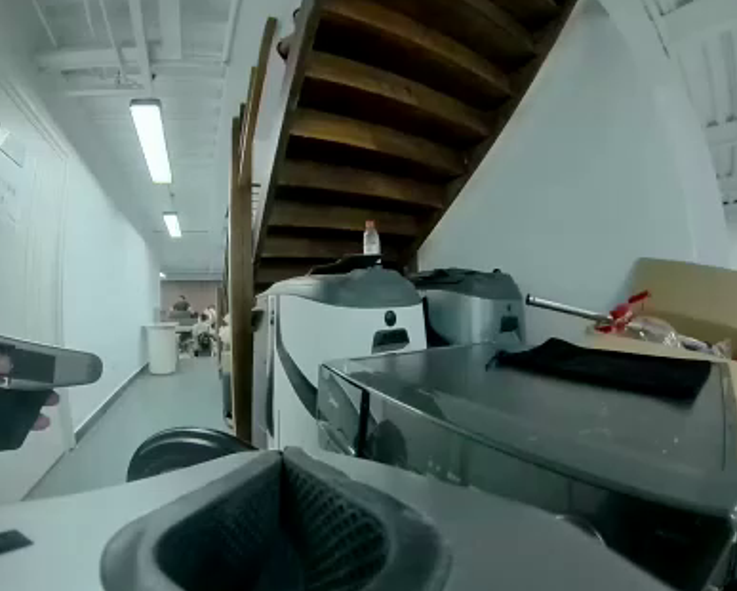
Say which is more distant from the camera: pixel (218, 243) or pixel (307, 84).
Pixel (218, 243) is further away.
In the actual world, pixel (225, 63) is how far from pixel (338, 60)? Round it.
roughly 0.7 metres
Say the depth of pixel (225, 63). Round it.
The camera is 1.3 metres from pixel (225, 63).
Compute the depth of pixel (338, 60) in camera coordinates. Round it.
Around 1.1 metres.
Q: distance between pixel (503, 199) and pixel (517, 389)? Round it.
Looks like 1.6 metres.
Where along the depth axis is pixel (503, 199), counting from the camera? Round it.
That's 1.7 metres.
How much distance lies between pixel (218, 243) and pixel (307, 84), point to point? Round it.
That's roughly 3.5 metres.
